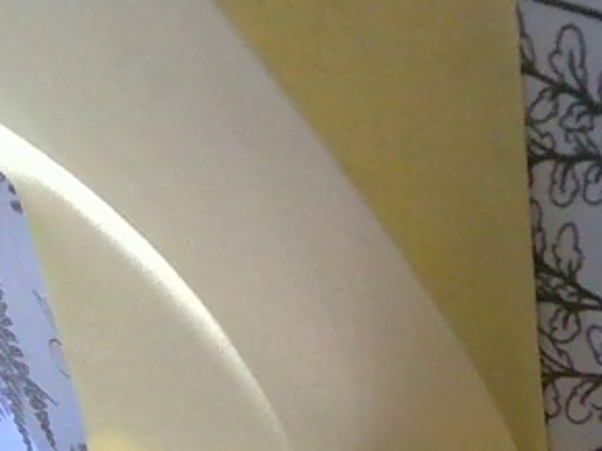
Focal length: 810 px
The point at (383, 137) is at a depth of 6.8 cm.
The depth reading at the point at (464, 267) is 6.7 cm.
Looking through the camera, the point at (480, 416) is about 7.1 cm away.
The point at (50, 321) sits 15.2 cm from the camera.
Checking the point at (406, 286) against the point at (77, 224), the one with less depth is the point at (406, 286).
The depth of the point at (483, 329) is 6.7 cm.
